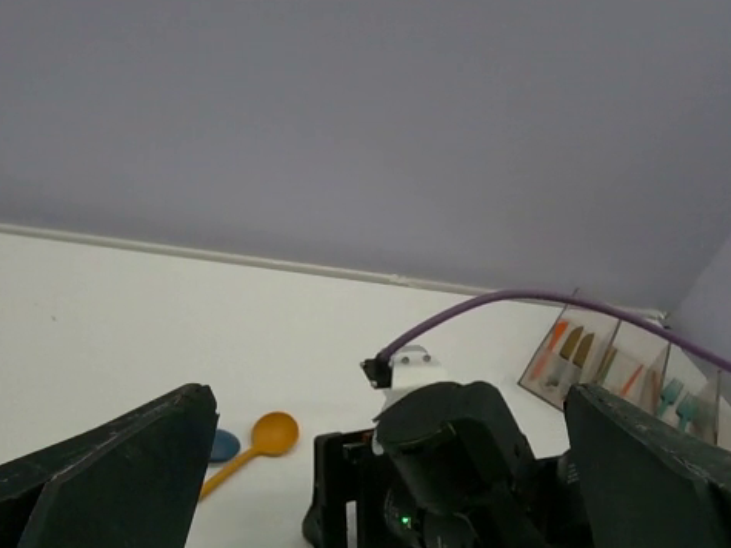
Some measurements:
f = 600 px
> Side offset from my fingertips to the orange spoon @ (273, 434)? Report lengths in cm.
left: 12.3
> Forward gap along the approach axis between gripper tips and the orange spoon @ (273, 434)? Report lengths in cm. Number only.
19.6
